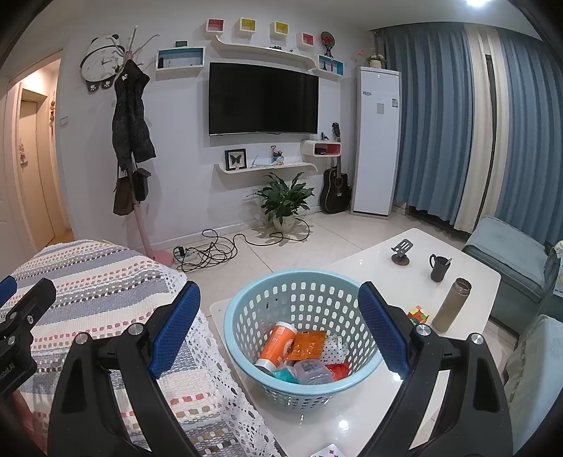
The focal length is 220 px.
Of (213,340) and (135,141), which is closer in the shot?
(213,340)

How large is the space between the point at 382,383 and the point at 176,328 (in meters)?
0.531

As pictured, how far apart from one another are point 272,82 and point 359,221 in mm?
1632

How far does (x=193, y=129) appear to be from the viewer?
4.851 ft

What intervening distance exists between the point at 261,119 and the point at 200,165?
2.105ft

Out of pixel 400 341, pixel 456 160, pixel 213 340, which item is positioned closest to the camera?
pixel 400 341

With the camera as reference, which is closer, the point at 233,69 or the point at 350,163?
the point at 233,69

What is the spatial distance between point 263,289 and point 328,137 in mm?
2157

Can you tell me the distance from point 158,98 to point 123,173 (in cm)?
63.8

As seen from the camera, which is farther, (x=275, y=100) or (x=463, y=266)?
(x=275, y=100)

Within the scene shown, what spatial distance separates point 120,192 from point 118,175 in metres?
0.154

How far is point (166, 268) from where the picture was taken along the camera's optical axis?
0.316m

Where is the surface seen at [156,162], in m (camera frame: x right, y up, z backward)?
(-0.959, 0.511, -1.419)

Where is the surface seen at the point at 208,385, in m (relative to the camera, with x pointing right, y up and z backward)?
(-0.071, -0.152, -0.161)

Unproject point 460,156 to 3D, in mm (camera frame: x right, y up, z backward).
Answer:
(1813, 725, -1544)

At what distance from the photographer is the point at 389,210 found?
225.2cm

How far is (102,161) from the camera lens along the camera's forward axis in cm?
116.0

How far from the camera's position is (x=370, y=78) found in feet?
5.675

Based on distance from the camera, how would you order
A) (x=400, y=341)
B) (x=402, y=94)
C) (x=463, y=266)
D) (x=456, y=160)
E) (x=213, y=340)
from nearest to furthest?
(x=400, y=341)
(x=213, y=340)
(x=463, y=266)
(x=456, y=160)
(x=402, y=94)

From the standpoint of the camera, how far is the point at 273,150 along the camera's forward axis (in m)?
1.909

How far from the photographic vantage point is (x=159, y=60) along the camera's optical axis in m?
1.040

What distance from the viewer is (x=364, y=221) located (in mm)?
2214

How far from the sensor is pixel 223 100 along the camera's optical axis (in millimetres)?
1447
